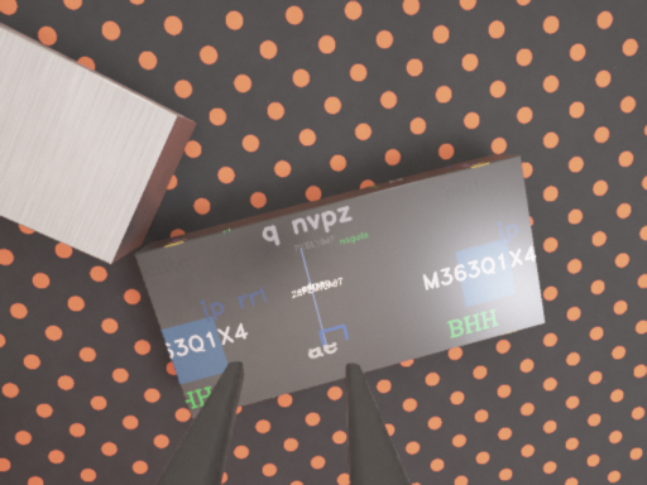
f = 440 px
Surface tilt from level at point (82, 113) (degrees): 0°
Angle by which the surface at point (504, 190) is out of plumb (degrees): 90°
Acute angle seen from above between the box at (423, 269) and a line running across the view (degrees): 14°
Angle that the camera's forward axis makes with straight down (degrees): 12°
